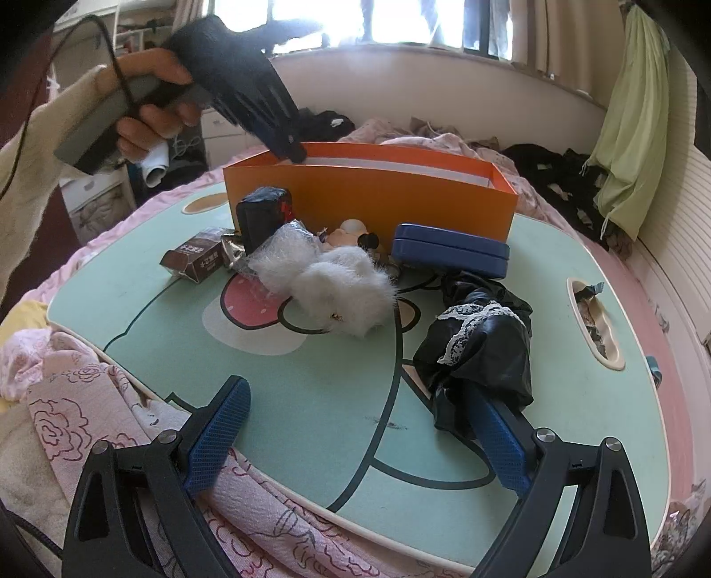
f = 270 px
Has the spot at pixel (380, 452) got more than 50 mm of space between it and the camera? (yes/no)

yes

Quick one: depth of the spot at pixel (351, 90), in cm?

117.3 cm

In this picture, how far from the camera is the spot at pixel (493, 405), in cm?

8.4 cm

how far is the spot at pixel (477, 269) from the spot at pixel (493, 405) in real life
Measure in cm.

7.3 cm

